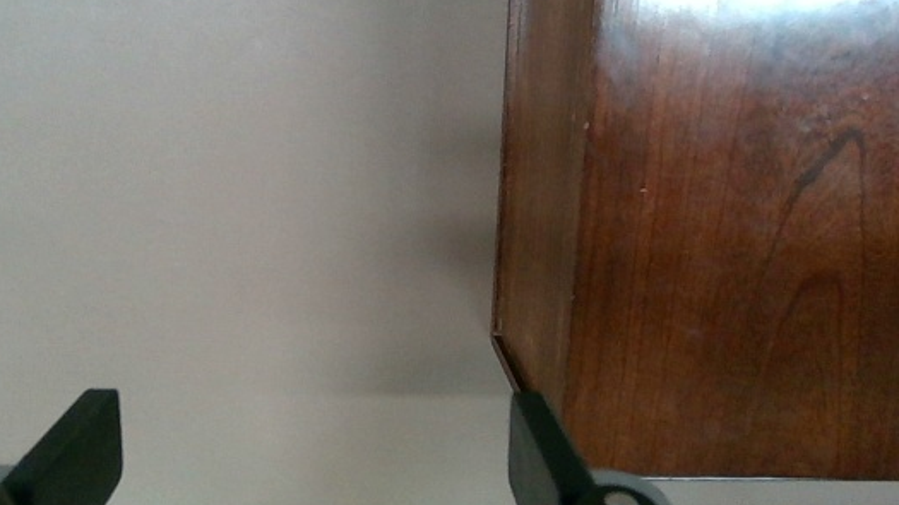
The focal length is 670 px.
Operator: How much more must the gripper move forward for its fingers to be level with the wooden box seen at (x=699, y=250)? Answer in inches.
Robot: Approximately 9.2 inches
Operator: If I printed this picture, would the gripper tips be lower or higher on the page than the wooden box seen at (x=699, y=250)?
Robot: Lower
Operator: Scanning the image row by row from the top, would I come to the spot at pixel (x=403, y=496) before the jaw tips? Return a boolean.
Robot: False
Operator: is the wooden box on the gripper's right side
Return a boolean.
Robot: True
